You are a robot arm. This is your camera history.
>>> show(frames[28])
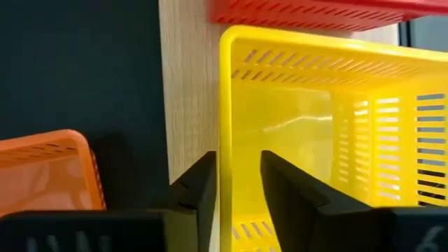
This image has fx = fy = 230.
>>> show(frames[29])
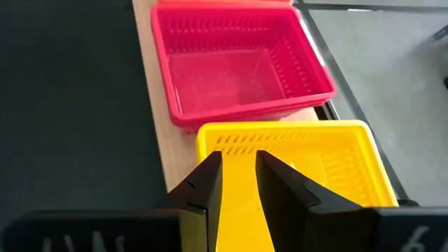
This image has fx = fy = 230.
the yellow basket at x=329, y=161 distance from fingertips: 14.9 centimeters
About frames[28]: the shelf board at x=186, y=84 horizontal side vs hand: left
